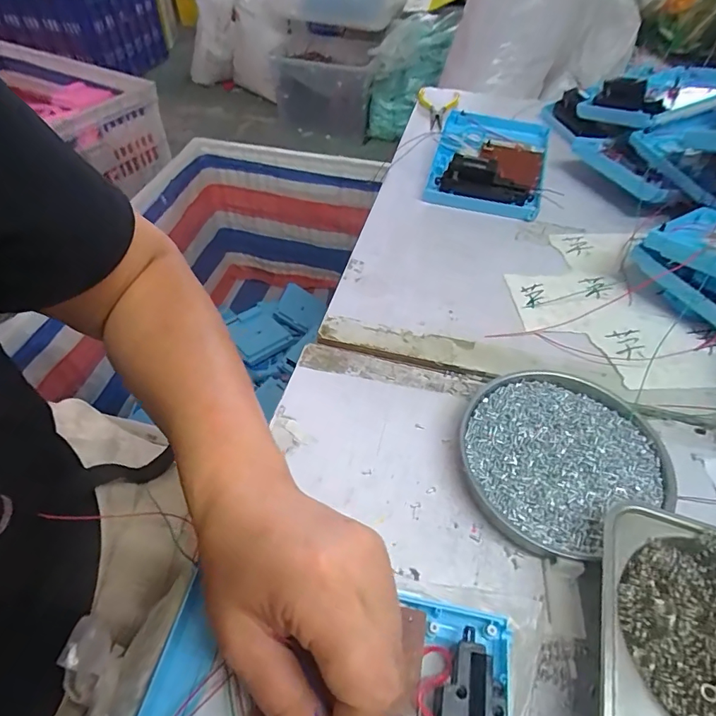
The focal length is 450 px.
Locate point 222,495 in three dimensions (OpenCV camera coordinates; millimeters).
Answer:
(-63, 64, 211)

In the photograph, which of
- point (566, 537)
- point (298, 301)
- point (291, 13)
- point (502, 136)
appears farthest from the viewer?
point (291, 13)

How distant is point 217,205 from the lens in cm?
128.2

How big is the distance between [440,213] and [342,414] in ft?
0.944

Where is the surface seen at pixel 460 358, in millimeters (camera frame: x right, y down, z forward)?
(86, 0, 381)

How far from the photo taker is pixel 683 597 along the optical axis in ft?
0.785

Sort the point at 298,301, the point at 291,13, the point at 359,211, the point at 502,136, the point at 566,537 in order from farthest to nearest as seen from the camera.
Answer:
the point at 291,13 > the point at 298,301 > the point at 359,211 > the point at 502,136 > the point at 566,537

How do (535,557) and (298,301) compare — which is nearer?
(535,557)

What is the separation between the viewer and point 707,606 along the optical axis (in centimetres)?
23.7

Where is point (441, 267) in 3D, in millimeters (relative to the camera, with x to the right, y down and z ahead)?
(84, -91, 456)

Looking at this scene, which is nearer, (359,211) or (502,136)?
(502,136)

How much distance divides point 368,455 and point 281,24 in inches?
102.17

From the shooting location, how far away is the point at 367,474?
12.69 inches

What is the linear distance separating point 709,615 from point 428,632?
14.5cm

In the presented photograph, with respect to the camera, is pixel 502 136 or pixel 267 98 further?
pixel 267 98

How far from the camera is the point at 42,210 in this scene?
241 millimetres

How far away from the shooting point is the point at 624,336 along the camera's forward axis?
400 millimetres

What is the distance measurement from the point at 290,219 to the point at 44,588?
43.44 inches

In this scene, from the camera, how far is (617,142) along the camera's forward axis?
1.906 ft

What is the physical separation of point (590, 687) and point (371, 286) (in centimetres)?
33.3

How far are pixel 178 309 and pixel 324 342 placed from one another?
12.7 centimetres

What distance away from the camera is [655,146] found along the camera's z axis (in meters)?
0.537

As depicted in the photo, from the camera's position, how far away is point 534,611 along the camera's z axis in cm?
23.8
